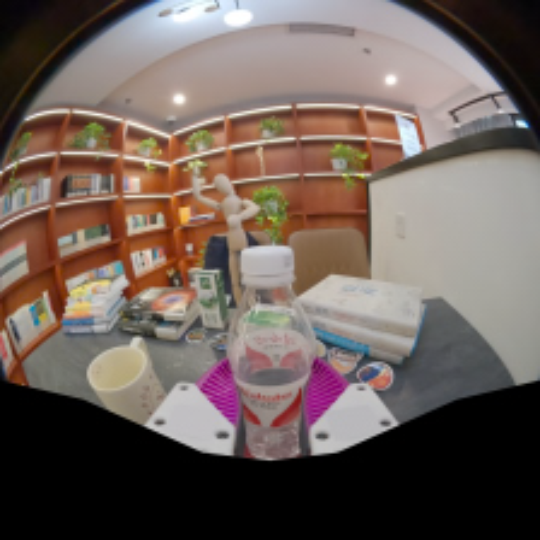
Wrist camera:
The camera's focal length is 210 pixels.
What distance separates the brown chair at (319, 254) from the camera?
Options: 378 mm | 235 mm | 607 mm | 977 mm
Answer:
977 mm
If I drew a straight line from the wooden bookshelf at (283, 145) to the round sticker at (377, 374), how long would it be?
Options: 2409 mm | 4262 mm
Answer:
2409 mm
